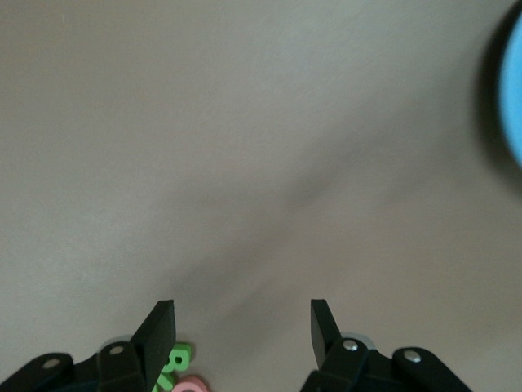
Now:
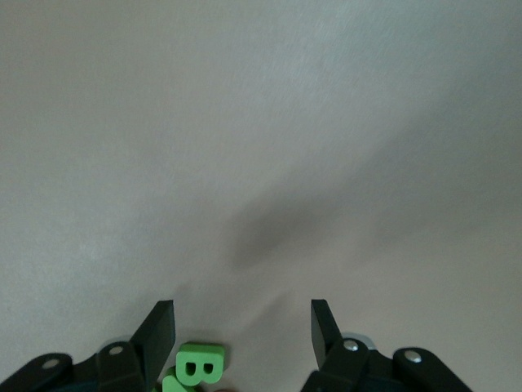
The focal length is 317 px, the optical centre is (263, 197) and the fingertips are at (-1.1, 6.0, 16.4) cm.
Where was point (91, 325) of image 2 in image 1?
[93, 323]
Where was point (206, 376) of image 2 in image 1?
[177, 365]
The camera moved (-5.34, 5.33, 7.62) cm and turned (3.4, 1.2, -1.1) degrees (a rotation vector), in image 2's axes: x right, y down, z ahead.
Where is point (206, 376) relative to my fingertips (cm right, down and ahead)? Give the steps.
Same point in image 1: (177, 365)
Lens distortion: small
Corrected for the turn = (177, 365) rotated by (-3.4, -1.2, 1.1) degrees = (163, 389)
Shift in x = 163 − 206 = -43 px
Pixels from centre = 163 − 263 = -100 px
Depth = (focal length × move right − pixels from centre × move ahead) / shift = (317 × (-5.34) − (-100) × 7.62) / (-43) = (-1692.78 − (-762)) / (-43) = -930.78 / (-43) = 21.6 cm
Right of the camera ≈ -3.9 cm
Down from the camera ≈ 12.4 cm
From the fingertips = (right, down, depth) − fingertips = (-3.9, 12.4, 21.6) − (-1.1, 6.0, 16.4) = (-2.8, 6.4, 5.2) cm
Between the fingers? no
